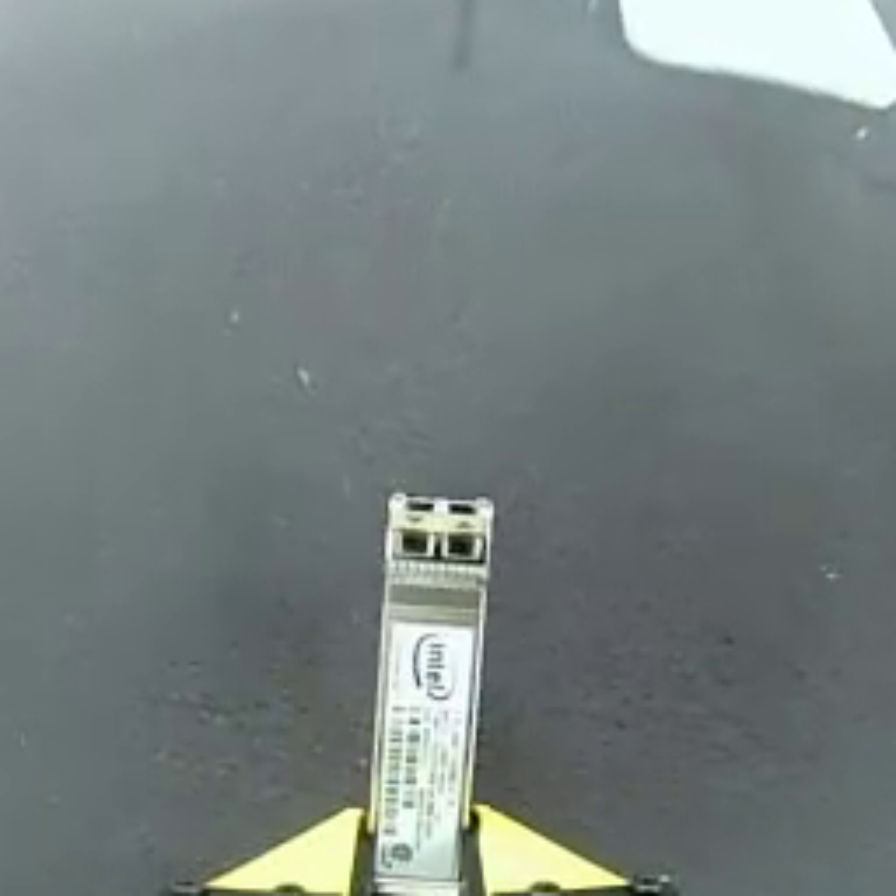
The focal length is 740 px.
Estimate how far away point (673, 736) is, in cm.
11.8
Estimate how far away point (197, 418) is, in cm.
13.8
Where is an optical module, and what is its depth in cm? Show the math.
Pixel: (425, 694)
Endpoints: (375, 694), (476, 700)
Apparent span = √((476 − 375)² + (700 − 694)²) = 101 px
Physical span ≈ 1.4 cm
Depth = focal length × physical span / apparent span = 740 × 1.4 / 101 = 10.3 cm
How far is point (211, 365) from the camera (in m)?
0.140
